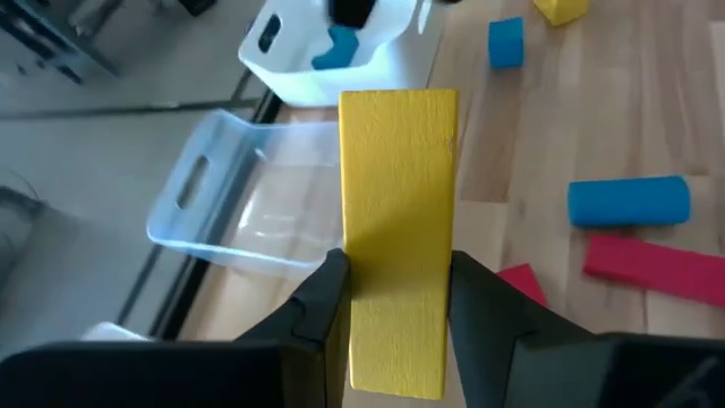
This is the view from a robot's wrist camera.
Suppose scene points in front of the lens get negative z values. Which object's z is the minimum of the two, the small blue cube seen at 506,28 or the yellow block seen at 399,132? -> The small blue cube
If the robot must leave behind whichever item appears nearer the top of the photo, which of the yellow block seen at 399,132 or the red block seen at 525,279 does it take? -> The red block
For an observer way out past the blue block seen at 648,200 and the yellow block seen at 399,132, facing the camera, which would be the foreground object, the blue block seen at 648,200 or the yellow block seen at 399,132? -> The blue block
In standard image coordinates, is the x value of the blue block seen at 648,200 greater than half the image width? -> Yes
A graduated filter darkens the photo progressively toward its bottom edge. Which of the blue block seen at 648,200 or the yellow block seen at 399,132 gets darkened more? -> The blue block
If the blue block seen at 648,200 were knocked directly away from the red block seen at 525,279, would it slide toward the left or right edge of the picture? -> Right
